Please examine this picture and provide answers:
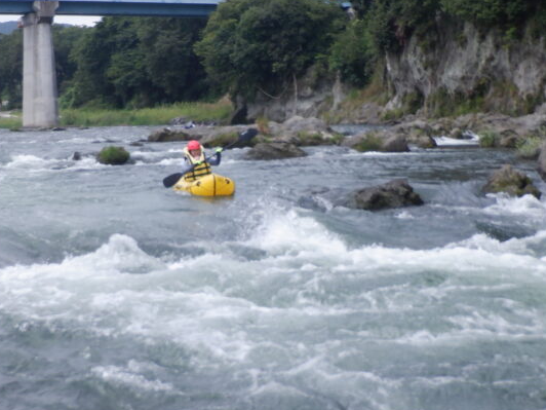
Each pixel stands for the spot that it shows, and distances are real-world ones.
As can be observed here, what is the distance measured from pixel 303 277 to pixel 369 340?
193 cm

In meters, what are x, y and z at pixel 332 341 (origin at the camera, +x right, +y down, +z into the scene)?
(0.44, 1.03, 5.69)

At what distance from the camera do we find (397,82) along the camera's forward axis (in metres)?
38.5

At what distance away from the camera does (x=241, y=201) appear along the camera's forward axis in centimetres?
1259

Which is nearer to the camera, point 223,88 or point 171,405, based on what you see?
point 171,405

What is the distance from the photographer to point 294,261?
8265mm

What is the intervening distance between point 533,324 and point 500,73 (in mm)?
25481

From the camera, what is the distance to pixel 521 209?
11244mm

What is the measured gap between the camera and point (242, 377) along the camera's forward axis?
16.5 ft

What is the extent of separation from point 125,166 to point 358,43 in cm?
2637

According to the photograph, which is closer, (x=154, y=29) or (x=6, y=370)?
(x=6, y=370)

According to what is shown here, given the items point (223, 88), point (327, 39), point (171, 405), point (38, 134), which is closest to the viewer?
point (171, 405)

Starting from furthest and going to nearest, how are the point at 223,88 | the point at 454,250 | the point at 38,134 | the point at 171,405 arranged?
the point at 223,88, the point at 38,134, the point at 454,250, the point at 171,405

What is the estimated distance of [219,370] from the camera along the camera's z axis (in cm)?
514

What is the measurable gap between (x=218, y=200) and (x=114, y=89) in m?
54.0

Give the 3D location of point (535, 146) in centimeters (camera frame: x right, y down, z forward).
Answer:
(644, -144, 1854)

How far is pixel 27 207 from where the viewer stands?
39.7 ft

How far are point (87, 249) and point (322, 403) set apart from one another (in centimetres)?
507

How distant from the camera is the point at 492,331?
19.3 feet

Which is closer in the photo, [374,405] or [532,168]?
[374,405]

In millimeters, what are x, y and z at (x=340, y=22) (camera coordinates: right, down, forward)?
(4252, -11569, 47061)

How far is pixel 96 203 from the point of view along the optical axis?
1245cm

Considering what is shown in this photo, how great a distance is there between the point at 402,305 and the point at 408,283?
75cm
